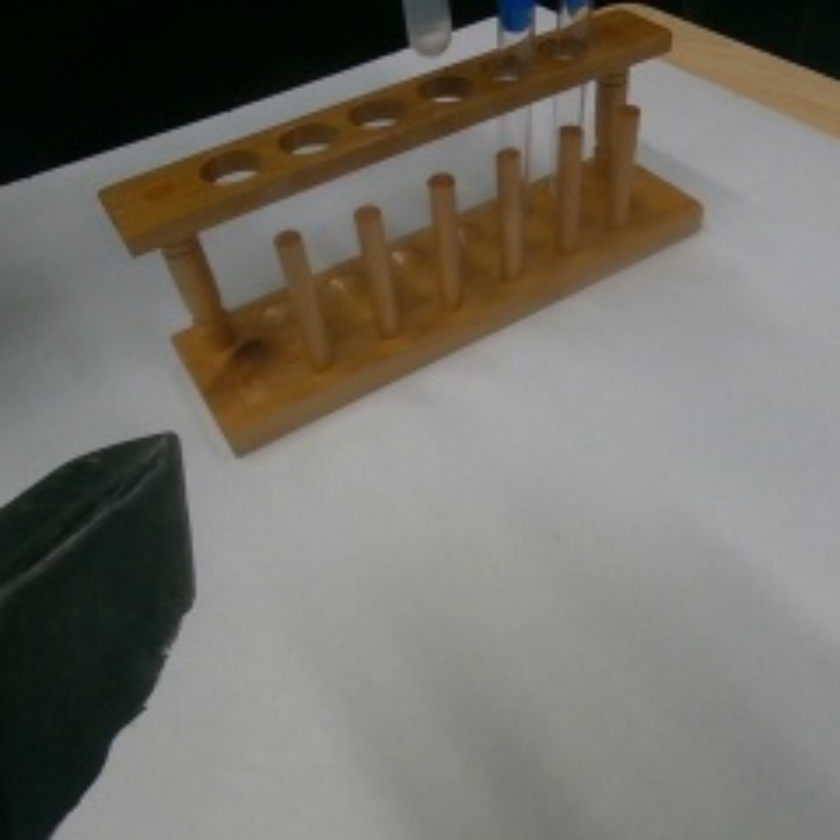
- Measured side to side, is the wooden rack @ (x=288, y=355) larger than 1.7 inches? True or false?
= true
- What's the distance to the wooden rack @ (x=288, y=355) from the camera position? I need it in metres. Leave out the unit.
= 0.305
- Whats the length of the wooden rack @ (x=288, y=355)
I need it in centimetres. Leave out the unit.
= 21.3
